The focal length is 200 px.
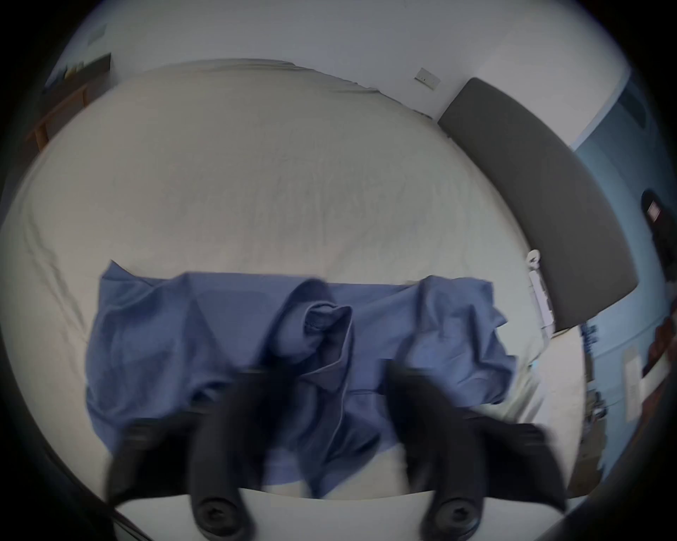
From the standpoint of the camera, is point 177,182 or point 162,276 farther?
point 177,182

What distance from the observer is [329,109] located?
411 mm

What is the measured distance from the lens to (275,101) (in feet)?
1.132

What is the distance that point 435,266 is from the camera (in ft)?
0.879

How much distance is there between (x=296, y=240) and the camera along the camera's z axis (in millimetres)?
196

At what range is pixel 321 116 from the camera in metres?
0.369

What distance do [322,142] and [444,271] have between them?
0.294m

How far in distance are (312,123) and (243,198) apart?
0.272 meters

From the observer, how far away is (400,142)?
1.525ft

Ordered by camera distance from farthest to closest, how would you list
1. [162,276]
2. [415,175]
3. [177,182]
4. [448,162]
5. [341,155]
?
[448,162], [415,175], [341,155], [177,182], [162,276]

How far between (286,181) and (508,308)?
1.609 feet

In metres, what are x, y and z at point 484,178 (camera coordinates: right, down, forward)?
(0.766, -0.491, 0.799)

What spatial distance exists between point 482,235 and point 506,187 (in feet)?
2.228

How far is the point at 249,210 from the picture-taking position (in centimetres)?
19.0

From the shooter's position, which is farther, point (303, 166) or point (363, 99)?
point (363, 99)

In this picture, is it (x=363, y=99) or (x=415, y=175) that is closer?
(x=415, y=175)

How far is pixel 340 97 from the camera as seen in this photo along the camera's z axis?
1.714ft

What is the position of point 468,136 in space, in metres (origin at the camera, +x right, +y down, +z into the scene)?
(0.797, -0.831, 0.876)

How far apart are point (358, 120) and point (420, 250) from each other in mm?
412

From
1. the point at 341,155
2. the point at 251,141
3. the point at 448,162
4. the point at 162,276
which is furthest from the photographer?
the point at 448,162

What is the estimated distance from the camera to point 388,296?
18.3cm

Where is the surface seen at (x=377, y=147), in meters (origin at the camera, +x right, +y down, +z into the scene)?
(0.085, -0.274, 0.382)

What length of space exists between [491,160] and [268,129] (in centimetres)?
113.7
